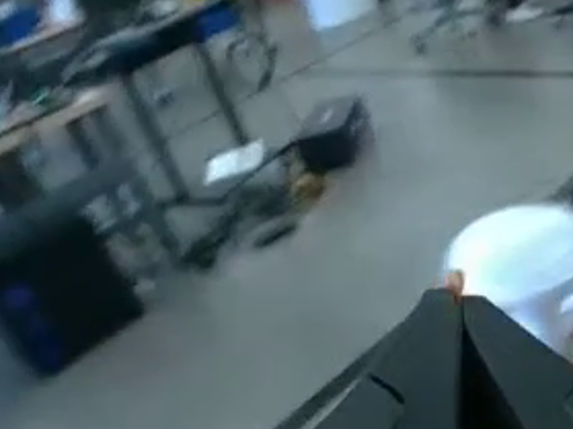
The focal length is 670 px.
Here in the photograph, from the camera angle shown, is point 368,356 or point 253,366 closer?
point 368,356

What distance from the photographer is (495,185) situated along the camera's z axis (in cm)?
268.9

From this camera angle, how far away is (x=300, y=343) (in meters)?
2.274

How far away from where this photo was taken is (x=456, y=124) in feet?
11.198

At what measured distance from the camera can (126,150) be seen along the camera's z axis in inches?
120.40

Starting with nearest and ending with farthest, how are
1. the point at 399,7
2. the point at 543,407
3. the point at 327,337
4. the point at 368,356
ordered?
the point at 543,407 < the point at 368,356 < the point at 327,337 < the point at 399,7

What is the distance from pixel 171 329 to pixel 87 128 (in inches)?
41.11

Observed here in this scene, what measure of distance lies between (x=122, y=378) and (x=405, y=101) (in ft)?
7.839

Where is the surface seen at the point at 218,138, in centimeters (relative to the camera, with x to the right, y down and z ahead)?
(-38.9, -45.6, 409.5)

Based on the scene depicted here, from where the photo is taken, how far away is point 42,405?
101.53 inches

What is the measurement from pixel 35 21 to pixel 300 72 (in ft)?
6.944

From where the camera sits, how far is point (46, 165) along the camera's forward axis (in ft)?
10.253

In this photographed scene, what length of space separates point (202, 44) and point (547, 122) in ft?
5.588

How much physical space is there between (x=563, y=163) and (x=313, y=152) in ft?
4.542

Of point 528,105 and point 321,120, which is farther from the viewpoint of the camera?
point 321,120

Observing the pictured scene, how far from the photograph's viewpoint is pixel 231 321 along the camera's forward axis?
2584 millimetres

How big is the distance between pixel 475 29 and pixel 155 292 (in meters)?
3.142

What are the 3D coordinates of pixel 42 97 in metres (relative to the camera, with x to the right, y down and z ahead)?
(-1.044, -0.510, 3.081)

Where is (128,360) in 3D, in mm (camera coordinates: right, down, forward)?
(-578, 545, 2619)

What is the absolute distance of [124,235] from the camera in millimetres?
3158

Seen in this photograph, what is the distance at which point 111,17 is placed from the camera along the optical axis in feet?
9.743

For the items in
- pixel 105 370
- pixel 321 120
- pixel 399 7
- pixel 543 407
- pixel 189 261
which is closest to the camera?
pixel 543 407

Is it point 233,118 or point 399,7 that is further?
point 399,7
